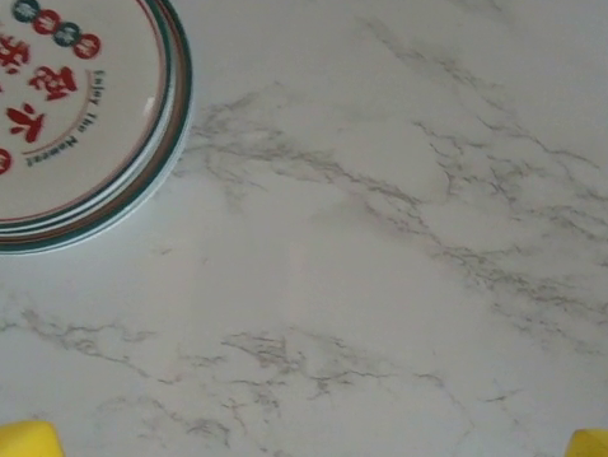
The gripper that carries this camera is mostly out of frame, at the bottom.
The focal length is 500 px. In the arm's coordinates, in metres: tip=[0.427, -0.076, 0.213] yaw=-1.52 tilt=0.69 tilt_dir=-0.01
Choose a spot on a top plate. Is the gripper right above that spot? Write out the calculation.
Top plate: at (34, 94)
Where the gripper would land: (296, 407)
Gap right in the picture: about -0.156 m
Gap up in the picture: about 0.175 m
Picture right, in the arm's axes = (cos(yaw), sin(yaw)) = (cos(-1.52), sin(-1.52)) = (0.051, -0.999)
Picture up, in the arm's axes = (-sin(yaw), cos(yaw)) = (0.999, 0.051)
Move = gap right * picture right + gap up * picture up = -0.156 * (0.051, -0.999) + 0.175 * (0.999, 0.051) = (0.167, 0.165) m
New position = tip + move = (0.427, -0.076) + (0.167, 0.165) = (0.594, 0.089) m
Distance to move = sqrt(0.167^2 + 0.165^2) = 0.235 m
Lined up (within 0.02 m)? 0.235 >= 0.02, so no
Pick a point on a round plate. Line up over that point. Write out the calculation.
Round plate: at (159, 168)
Where the gripper would land: (296, 407)
Gap right in the picture: about -0.080 m
Gap up in the picture: about 0.131 m
Picture right, in the arm's axes = (cos(yaw), sin(yaw)) = (cos(-1.52), sin(-1.52)) = (0.051, -0.999)
Picture up, in the arm's axes = (-sin(yaw), cos(yaw)) = (0.999, 0.051)
Move = gap right * picture right + gap up * picture up = -0.080 * (0.051, -0.999) + 0.131 * (0.999, 0.051) = (0.127, 0.087) m
New position = tip + move = (0.427, -0.076) + (0.127, 0.087) = (0.554, 0.011) m
Distance to move = sqrt(0.127^2 + 0.087^2) = 0.154 m
Lined up before the move (within 0.02 m)? 0.154 >= 0.02, so no
